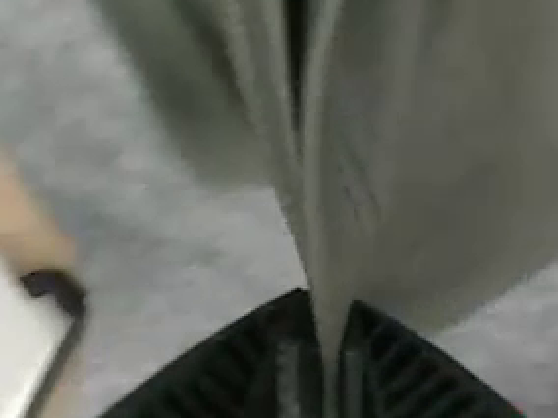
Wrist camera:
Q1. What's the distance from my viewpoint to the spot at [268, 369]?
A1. 117 mm.

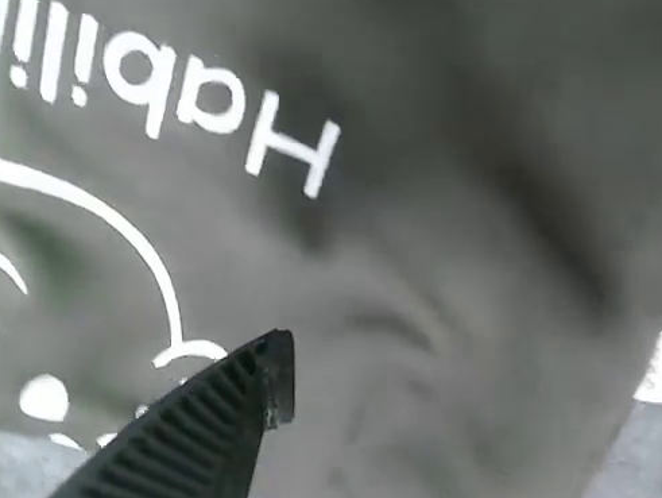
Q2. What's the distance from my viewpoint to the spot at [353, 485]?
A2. 179 mm.

